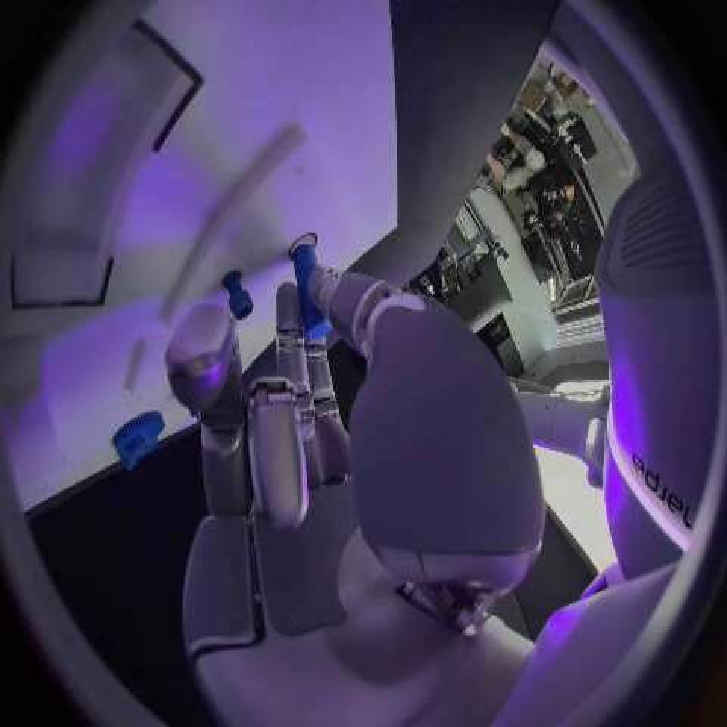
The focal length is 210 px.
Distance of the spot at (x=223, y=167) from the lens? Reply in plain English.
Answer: Its depth is about 52mm.
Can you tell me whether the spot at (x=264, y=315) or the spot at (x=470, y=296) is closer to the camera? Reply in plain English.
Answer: Should be the spot at (x=264, y=315).
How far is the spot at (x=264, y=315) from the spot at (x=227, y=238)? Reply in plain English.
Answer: Somewhere around 99mm.
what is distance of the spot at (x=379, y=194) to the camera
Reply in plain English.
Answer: Maybe 136mm.
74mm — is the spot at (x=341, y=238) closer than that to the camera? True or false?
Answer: false
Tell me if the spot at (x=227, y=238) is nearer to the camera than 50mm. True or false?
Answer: false
